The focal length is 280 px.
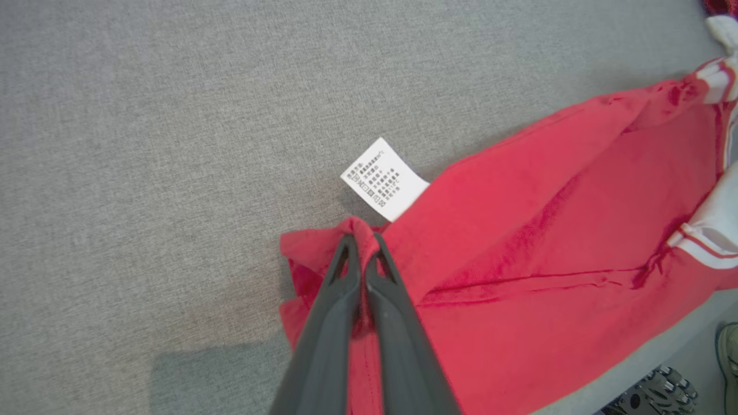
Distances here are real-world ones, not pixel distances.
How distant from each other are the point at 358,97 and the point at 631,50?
277mm

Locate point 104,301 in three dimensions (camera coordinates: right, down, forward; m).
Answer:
(-0.131, 0.039, 0.133)

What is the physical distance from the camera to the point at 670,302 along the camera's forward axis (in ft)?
0.682

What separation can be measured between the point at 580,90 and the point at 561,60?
29 millimetres

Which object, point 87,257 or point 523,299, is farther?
point 523,299

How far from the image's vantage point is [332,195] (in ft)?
0.537

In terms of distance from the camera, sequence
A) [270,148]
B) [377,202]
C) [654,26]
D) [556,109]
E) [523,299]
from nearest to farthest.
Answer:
[377,202], [270,148], [523,299], [556,109], [654,26]

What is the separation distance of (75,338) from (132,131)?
0.108 meters

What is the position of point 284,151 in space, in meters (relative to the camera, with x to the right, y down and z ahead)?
(-0.049, -0.040, 0.160)

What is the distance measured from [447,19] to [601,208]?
18.1 cm

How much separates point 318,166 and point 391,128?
0.053m

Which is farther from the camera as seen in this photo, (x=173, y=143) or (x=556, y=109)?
(x=556, y=109)

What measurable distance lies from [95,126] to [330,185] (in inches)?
5.02

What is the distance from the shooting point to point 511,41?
8.33 inches

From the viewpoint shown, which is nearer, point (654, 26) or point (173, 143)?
point (173, 143)

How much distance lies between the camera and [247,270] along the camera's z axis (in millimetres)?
149

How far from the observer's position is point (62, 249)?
0.430ft

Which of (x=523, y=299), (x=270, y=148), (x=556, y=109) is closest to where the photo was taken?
(x=270, y=148)

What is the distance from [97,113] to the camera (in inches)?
5.59

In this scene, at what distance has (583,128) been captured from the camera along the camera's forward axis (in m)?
0.170

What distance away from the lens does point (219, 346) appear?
0.469ft

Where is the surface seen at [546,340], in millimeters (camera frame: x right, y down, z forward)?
(116, 79, 183)

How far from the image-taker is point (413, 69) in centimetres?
18.6
